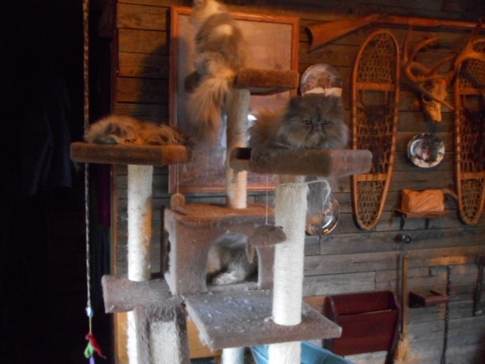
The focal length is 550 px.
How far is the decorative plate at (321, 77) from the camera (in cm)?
248.5
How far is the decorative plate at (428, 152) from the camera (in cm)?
270.4
